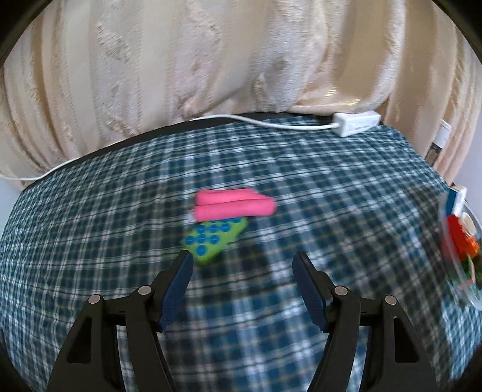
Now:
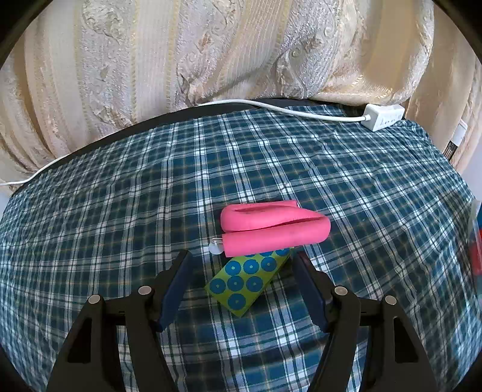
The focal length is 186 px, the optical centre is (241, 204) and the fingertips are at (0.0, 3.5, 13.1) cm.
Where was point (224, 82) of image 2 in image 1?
[212, 100]
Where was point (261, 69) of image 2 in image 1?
[242, 89]
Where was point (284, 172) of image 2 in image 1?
[250, 171]
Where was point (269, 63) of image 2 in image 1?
[248, 84]
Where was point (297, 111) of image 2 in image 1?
[272, 123]
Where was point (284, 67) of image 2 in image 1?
[259, 86]
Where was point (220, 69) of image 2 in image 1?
[209, 89]
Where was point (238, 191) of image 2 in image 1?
[214, 184]
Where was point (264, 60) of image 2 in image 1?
[244, 81]
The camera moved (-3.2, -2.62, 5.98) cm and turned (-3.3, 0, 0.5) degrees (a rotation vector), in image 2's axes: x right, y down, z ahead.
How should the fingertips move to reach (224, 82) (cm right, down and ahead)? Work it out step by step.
Same point in image 1: (212, 100)
Lens distortion: too large to triangulate
Estimated depth ≈ 25.2 cm
Right of the camera ≈ -2.8 cm
Down from the camera ≈ -19.7 cm
From the fingertips = (right, down, depth) − fingertips = (-2.8, -19.7, 25.2) − (0.0, 3.5, 13.1) = (-2.8, -23.2, 12.1) cm
Would the fingertips close on that exact spot? no
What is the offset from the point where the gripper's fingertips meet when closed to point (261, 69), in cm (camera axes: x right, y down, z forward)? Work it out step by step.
Same point in image 1: (242, 89)
Lens distortion: too large to triangulate
Estimated depth ≈ 23.4 cm
Right of the camera ≈ 3.0 cm
Down from the camera ≈ -21.0 cm
From the fingertips = (right, down, depth) − fingertips = (3.0, -21.0, 23.4) − (0.0, 3.5, 13.1) = (3.0, -24.5, 10.3) cm
Would the fingertips close on that exact spot? no
